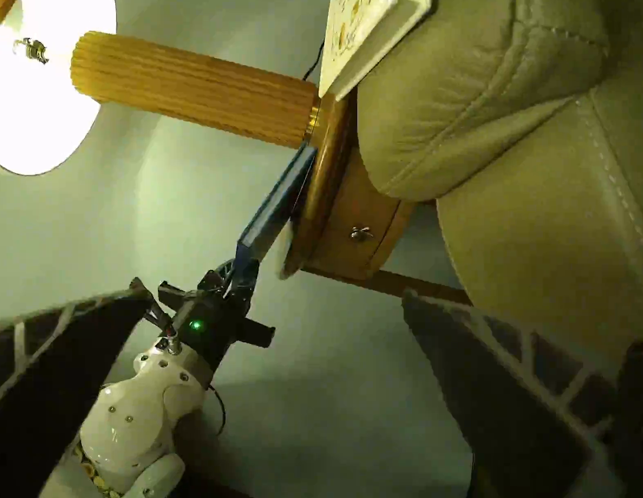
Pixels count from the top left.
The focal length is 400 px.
[request] Which one is more distant from the lens: the spot at [346, 242] or the spot at [286, 465]?
A. the spot at [286, 465]
B. the spot at [346, 242]
[reply] A
[request] Given the spot at [154, 162] and the spot at [219, 487], return the one closer to the camera.
A. the spot at [154, 162]
B. the spot at [219, 487]
[reply] B
[request] The spot at [366, 376]: less than 86 inches from camera?
A. No
B. Yes
[reply] B
[request] How far off is the spot at [37, 12] from whoever took this picture?
A. 28 inches
B. 12 inches
C. 18 inches
D. 7 inches
[reply] A
[request] Estimate the distance between the camera and the spot at [96, 2].
A. 13 inches
B. 40 inches
C. 28 inches
D. 19 inches
[reply] C
[request] What is the distance between the spot at [286, 465] and the spot at [154, 162], measured point to point?
A. 69 inches
B. 46 inches
C. 31 inches
[reply] C
[request] How far do you reckon the spot at [219, 487] is from the spot at [346, 242]?
A. 24 inches
B. 6 inches
C. 50 inches
D. 12 inches
[reply] A
[request] how far is the spot at [37, 12] from the spot at [366, 376] in real life
A. 45 inches
B. 90 inches
C. 64 inches
[reply] A
